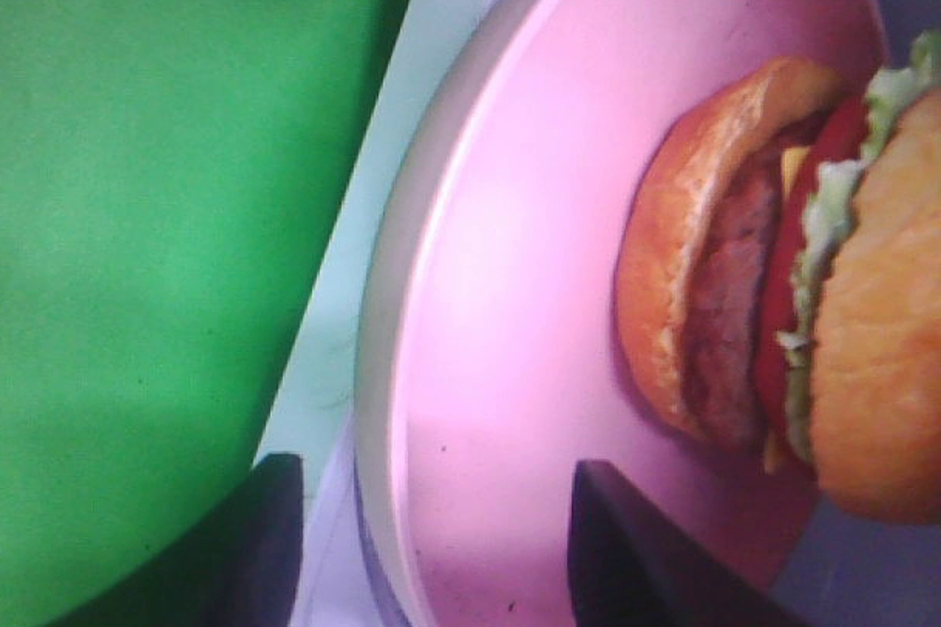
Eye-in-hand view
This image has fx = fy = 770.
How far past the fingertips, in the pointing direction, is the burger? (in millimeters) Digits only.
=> 81
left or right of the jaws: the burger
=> right
